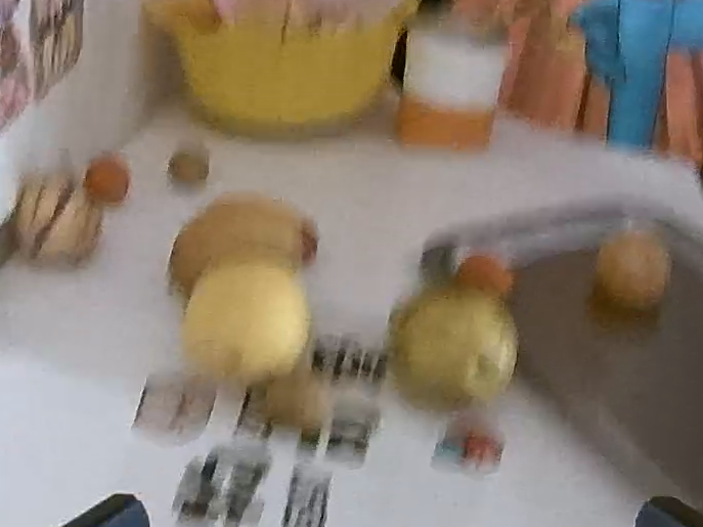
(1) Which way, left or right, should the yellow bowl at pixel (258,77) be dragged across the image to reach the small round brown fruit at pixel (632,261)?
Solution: right
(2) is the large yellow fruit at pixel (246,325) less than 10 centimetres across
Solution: yep
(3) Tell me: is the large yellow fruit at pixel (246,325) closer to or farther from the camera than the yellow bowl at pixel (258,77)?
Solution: closer
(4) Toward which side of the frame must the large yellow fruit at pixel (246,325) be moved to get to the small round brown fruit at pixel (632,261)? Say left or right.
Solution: right
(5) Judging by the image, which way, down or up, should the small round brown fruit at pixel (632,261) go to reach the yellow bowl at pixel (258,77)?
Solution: up
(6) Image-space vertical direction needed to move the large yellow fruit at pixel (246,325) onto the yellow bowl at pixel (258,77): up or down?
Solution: up
